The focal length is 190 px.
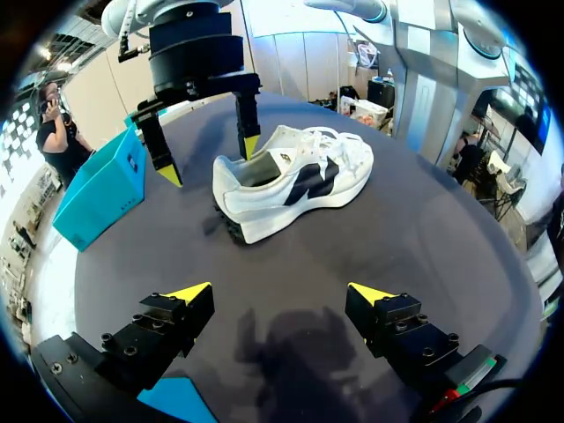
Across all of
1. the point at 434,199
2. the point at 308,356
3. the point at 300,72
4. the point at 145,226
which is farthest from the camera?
the point at 300,72

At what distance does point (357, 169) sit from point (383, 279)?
170mm

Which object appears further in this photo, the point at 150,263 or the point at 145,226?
the point at 145,226

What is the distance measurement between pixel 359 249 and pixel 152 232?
377 millimetres

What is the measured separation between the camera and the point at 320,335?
18.1 centimetres

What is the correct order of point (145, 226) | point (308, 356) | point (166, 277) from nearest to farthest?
1. point (308, 356)
2. point (166, 277)
3. point (145, 226)

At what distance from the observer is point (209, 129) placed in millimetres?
573

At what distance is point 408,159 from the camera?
0.36 m

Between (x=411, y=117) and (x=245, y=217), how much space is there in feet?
2.42

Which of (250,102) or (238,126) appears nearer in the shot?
(250,102)

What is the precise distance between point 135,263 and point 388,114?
266.8cm

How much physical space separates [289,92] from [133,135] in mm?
2258

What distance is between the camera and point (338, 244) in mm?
253

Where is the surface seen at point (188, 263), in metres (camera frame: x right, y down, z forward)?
(-0.145, 0.076, 0.260)

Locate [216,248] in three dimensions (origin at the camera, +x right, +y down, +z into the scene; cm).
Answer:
(-9.9, 5.1, 27.2)

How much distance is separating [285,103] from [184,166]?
0.46 metres

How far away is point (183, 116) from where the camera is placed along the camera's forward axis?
78.1 centimetres

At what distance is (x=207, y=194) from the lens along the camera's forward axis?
1.162 feet

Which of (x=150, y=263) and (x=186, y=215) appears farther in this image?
(x=186, y=215)

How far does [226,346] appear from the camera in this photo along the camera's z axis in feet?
0.59

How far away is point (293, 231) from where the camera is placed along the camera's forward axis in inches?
10.92

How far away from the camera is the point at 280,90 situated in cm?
202.1

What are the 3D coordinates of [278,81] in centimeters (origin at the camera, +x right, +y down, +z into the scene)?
(-3.5, -169.7, 192.1)
